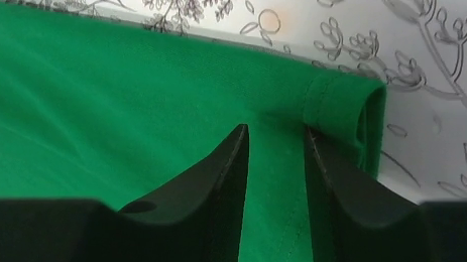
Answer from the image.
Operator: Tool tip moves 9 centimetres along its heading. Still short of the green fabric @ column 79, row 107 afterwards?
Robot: no
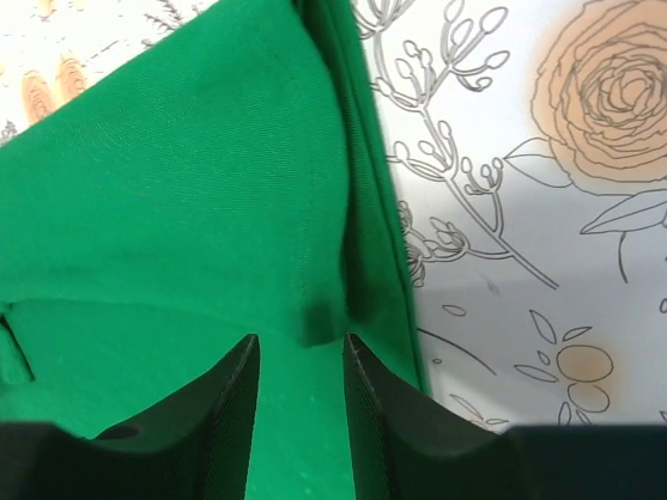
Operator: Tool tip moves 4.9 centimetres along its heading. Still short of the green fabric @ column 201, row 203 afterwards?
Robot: yes
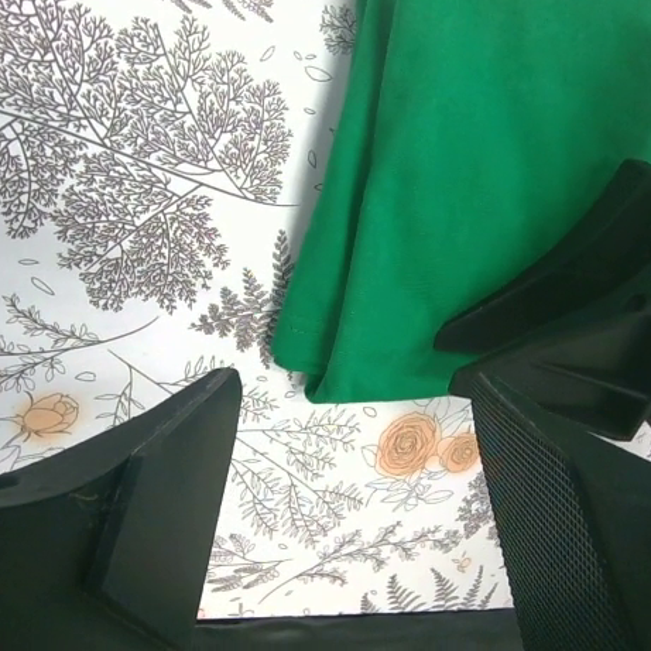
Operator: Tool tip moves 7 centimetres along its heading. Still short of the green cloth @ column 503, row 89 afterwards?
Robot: yes
